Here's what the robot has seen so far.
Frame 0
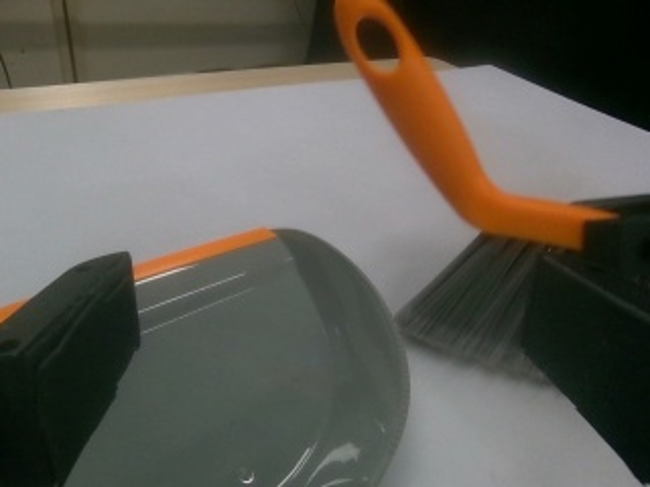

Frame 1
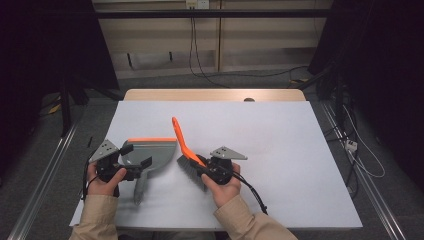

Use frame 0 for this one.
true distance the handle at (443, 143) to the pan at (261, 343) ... 11.7 centimetres.
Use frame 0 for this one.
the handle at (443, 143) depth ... 18.5 centimetres.
